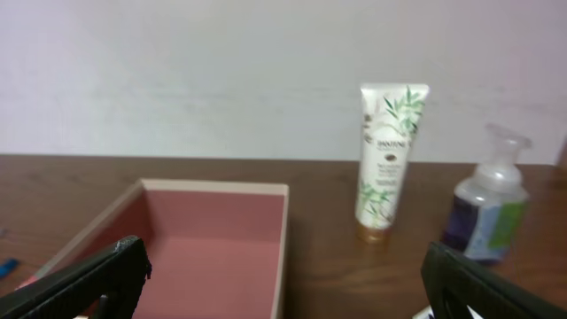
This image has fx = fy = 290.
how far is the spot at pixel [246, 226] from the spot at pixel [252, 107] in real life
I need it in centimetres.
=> It's about 28.8 cm.
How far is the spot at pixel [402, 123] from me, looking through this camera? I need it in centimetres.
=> I'd estimate 33.0 cm.
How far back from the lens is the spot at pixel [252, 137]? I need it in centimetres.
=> Close to 62.0 cm.
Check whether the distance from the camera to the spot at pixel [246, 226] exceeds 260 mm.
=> yep
